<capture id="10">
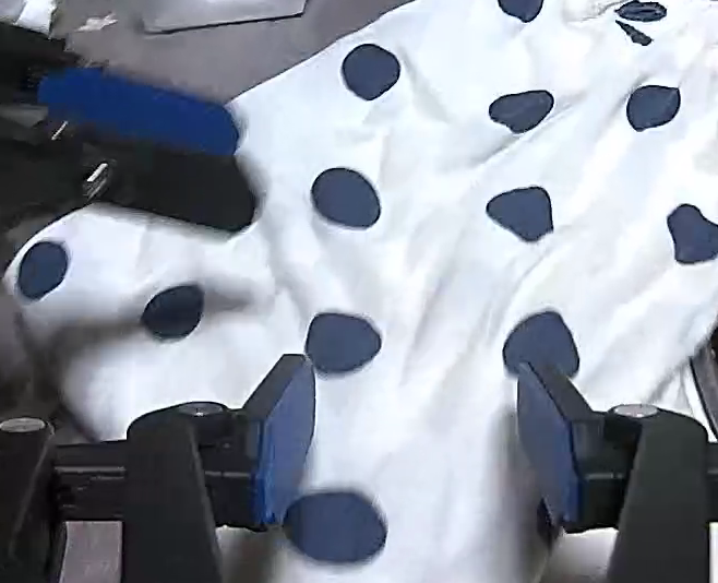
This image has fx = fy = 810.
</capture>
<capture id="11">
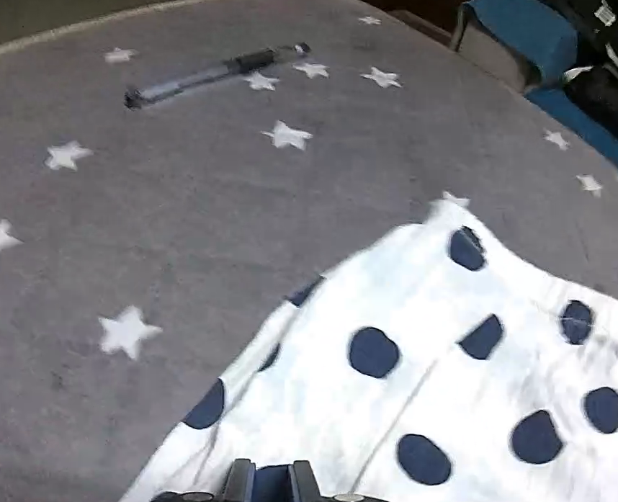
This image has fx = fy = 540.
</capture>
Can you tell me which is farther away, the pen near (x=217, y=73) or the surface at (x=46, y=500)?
the pen near (x=217, y=73)
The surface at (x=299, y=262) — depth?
238 millimeters
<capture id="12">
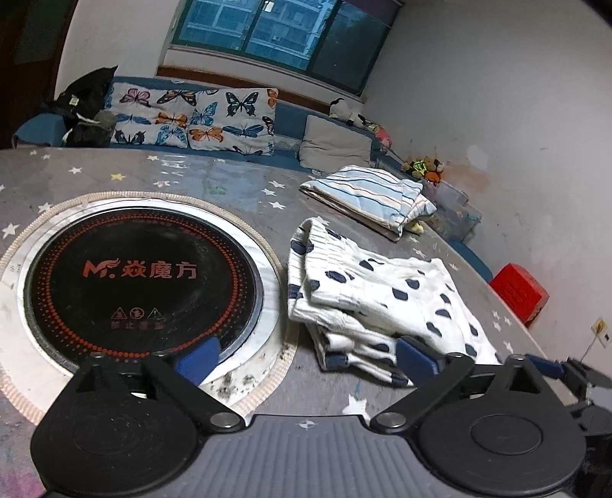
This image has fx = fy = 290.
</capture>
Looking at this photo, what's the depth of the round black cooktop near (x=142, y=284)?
224 millimeters
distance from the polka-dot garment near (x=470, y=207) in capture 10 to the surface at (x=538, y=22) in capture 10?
87 millimeters
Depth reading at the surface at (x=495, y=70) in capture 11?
1178 millimeters
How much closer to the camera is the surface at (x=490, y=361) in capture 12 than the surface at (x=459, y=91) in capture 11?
138 millimeters
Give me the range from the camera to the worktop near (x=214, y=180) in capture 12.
437 millimeters
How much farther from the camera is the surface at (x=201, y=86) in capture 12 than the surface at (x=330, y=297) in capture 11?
1310 millimeters
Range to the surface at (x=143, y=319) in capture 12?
197 millimeters
